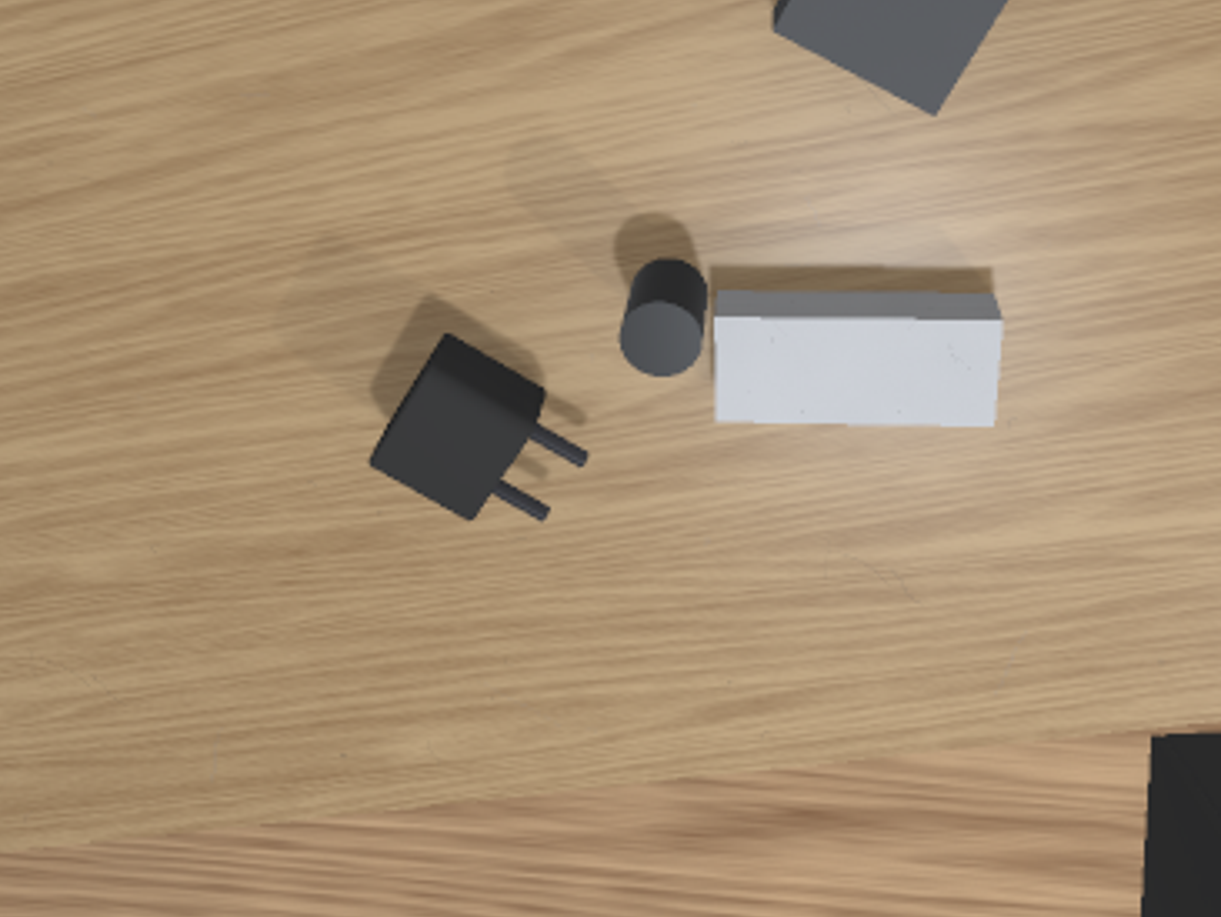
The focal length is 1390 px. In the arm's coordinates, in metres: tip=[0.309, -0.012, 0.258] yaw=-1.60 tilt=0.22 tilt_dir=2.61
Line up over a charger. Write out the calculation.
Charger: at (468, 431)
Going straight down, the gripper lands at: (709, 27)
Error right in the image ≈ -0.055 m
Error up in the image ≈ -0.089 m
Image right, in the arm's axes = (cos(yaw), sin(yaw)) = (cos(-1.60), sin(-1.60)) = (-0.029, -1.000)
Image up, in the arm's axes = (-sin(yaw), cos(yaw)) = (1.000, -0.029)
Move = error right · image right + error up · image up = -0.055 · (-0.029, -1.000) + (-0.089) · (1.000, -0.029) = (-0.087, 0.058) m
Target = tip + move = (0.309, -0.012) + (-0.087, 0.058) = (0.222, 0.046) m
Length of the move = √((-0.087)² + 0.058²) = 0.105 m
Already lined up (within 0.02 m)? 0.105 ≥ 0.02, so no
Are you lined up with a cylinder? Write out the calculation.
Cylinder: at (665, 318)
Going straight down, the gripper lands at: (709, 27)
Error right in the image ≈ -0.008 m
Error up in the image ≈ -0.058 m
Image right, in the arm's axes = (cos(yaw), sin(yaw)) = (cos(-1.60), sin(-1.60)) = (-0.029, -1.000)
Image up, in the arm's axes = (-sin(yaw), cos(yaw)) = (1.000, -0.029)
Move = error right · image right + error up · image up = -0.008 · (-0.029, -1.000) + (-0.058) · (1.000, -0.029) = (-0.058, 0.010) m
Target = tip + move = (0.309, -0.012) + (-0.058, 0.010) = (0.251, -0.002) m
Length of the move = √((-0.058)² + 0.010²) = 0.059 m
Lined up (within 0.02 m)? 0.059 ≥ 0.02, so no
